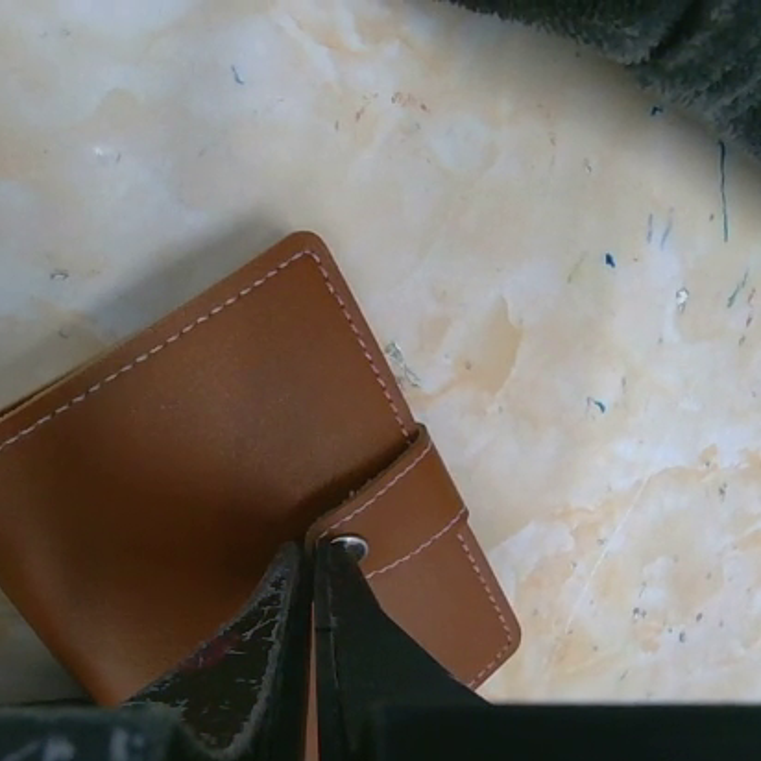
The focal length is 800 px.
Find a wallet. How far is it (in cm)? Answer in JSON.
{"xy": [229, 442], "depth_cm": 14.4}
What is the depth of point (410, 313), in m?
0.167
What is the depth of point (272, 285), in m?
0.140
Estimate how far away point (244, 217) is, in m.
0.149
